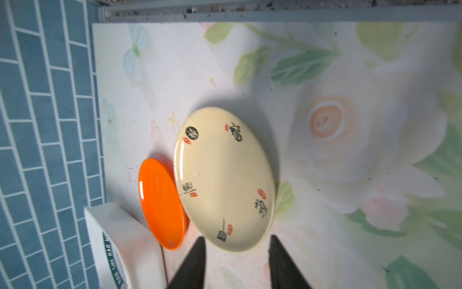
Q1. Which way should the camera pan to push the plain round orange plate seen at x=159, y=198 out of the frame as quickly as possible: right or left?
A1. right

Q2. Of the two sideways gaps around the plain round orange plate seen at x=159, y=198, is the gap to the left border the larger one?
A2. no

